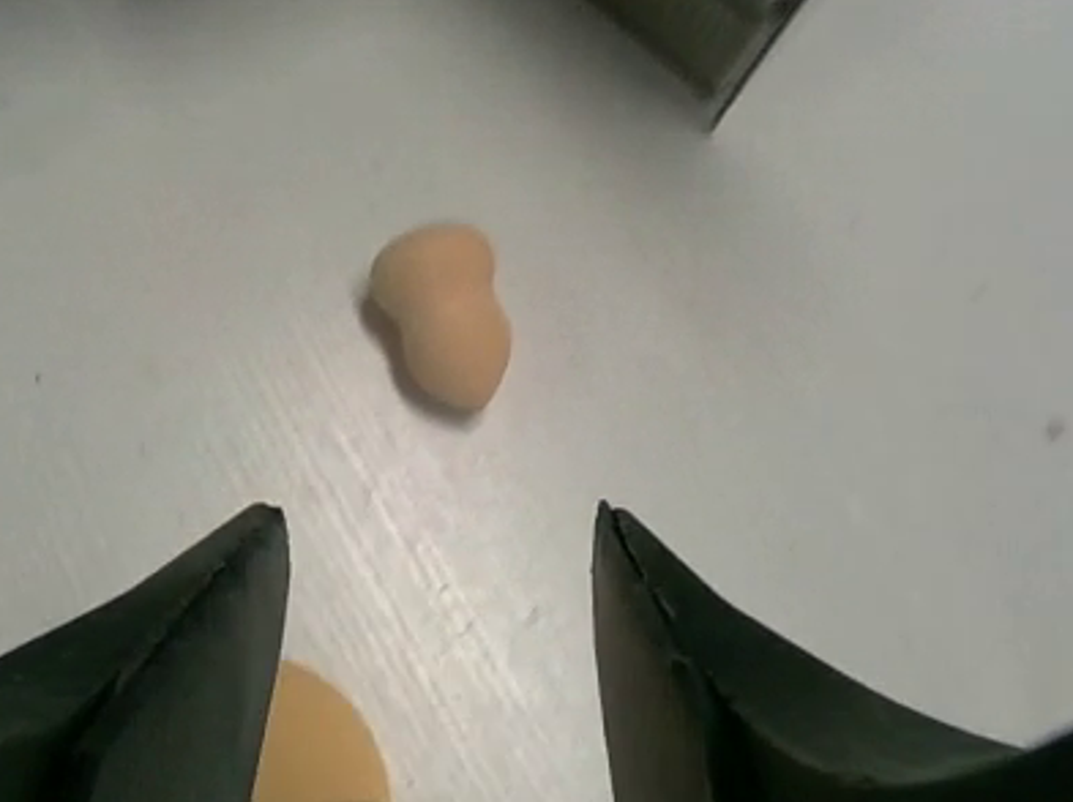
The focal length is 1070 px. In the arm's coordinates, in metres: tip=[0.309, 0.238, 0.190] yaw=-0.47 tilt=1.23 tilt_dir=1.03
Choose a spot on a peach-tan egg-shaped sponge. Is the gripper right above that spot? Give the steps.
Peach-tan egg-shaped sponge: at (323, 792)
Where the gripper would land: (342, 666)
Offset right in the image ≈ -0.006 m
Offset up in the image ≈ -0.035 m
Image right, in the arm's axes = (cos(yaw), sin(yaw)) = (cos(-0.47), sin(-0.47)) = (0.892, -0.453)
Image up, in the arm's axes = (-sin(yaw), cos(yaw)) = (0.453, 0.892)
Move = offset right * image right + offset up * image up = -0.006 * (0.892, -0.453) + (-0.035) * (0.453, 0.892) = (-0.021, -0.029) m
Target = tip + move = (0.309, 0.238) + (-0.021, -0.029) = (0.288, 0.209) m
Length of the move = sqrt((-0.021)^2 + (-0.029)^2) = 0.036 m
Lined up (within 0.02 m)? 0.036 >= 0.02, so no
